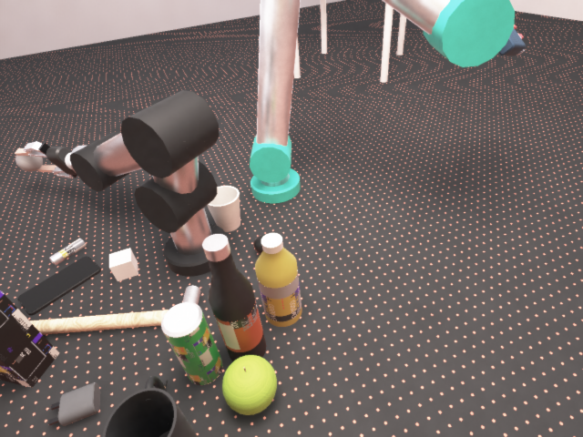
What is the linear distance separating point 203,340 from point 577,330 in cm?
55.5

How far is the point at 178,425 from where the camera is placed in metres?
0.380

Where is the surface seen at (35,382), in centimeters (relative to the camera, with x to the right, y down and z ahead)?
(-39.4, 25.4, 54.5)

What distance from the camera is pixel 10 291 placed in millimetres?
703

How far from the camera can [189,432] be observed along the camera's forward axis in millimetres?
411

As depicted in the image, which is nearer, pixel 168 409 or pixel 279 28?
pixel 168 409

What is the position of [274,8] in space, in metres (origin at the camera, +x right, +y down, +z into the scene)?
(-0.029, -0.365, 0.614)

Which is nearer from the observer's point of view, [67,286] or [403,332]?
[403,332]

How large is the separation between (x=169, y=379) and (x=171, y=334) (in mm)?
140

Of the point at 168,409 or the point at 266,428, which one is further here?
the point at 266,428

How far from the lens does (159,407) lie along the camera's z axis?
1.416ft

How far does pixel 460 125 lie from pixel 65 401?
3.799ft

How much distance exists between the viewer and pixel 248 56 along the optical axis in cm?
190.3

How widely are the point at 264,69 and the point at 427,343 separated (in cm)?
56.6

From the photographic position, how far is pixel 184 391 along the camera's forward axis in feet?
1.692

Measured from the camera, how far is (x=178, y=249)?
690mm

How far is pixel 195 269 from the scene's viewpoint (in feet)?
2.215
